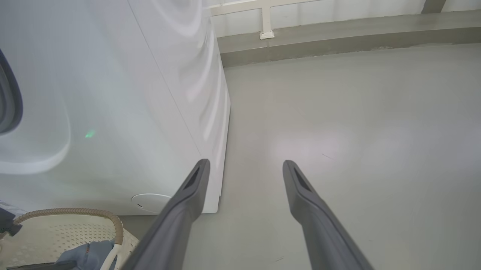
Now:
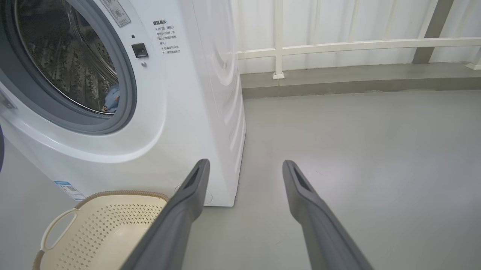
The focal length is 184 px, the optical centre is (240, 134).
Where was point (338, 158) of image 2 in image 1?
[347, 134]
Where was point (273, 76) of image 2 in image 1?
[261, 36]
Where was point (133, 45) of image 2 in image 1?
out of view
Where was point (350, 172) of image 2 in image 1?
[364, 152]
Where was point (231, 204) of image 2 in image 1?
[214, 209]
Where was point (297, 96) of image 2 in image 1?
[290, 60]
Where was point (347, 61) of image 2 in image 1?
[347, 13]
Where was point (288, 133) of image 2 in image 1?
[282, 106]
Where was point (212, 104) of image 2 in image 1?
[153, 67]
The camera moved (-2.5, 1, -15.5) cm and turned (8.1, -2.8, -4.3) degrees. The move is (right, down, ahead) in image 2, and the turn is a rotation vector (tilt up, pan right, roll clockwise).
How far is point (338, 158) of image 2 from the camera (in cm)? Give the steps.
In image 1: (347, 134)
Lens distortion: small
Corrected for the turn = (347, 134) rotated by (-8.1, 2.8, 4.3) degrees = (360, 169)
Parallax in x = 360 - 338 = 22 px
Pixels from centre = 360 - 240 = 120 px
Depth = (focal length * move right - pixels from centre * move ahead) / parallax = (184 * (-2.5) - 120 * (-15.5)) / 22 = (-460 - (-1860)) / 22 = 1400 / 22 = 63.6 cm
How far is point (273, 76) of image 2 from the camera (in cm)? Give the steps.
In image 1: (261, 36)
Lens distortion: small
Corrected for the turn = (261, 36) rotated by (-8.1, 2.8, 4.3) degrees = (275, 69)
Parallax in y = 69 - 76 = -7 px, too small to triangulate
Depth: about 107.0 cm
